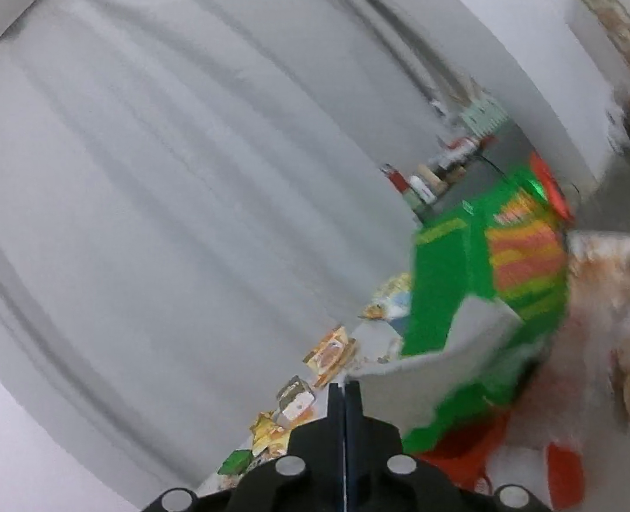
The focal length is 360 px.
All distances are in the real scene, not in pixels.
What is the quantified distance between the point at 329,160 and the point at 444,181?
385 millimetres

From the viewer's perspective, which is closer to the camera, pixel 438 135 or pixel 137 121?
pixel 137 121

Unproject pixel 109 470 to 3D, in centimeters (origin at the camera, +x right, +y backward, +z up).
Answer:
(-70.7, -89.7, -67.8)

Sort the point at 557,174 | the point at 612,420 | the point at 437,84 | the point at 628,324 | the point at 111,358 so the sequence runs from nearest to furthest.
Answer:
the point at 612,420 → the point at 628,324 → the point at 111,358 → the point at 557,174 → the point at 437,84

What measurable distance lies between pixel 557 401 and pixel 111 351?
3.926 ft

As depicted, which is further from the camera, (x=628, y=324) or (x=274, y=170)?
(x=274, y=170)

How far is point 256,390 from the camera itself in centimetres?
108.0

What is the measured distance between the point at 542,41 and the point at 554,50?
0.072m

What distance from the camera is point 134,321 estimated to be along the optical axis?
3.397 ft

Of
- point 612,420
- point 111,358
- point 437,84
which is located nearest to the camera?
point 612,420

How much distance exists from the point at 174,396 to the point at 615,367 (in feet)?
3.786

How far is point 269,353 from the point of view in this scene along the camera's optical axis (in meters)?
1.099

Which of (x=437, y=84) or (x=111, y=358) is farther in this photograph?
(x=437, y=84)

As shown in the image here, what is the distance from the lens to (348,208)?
3.727ft

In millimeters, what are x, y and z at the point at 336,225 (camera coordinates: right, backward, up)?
(68, -1129, 97)

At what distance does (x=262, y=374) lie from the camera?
3.573 ft

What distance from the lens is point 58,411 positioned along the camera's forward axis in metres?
0.913

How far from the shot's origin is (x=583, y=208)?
1058 millimetres

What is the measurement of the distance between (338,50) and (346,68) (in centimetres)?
9.1

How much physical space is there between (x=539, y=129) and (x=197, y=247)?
132.0 centimetres

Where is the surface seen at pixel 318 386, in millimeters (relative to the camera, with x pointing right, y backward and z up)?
(4, -495, -188)

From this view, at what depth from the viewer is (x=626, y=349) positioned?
16.8cm

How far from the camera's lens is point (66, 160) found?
3.296 feet
